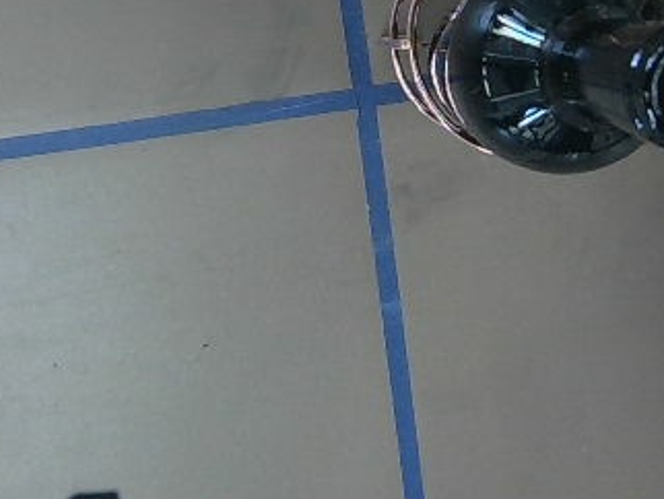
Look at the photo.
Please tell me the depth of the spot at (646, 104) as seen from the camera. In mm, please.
196 mm
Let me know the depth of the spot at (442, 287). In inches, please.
18 in
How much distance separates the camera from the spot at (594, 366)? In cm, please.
48 cm
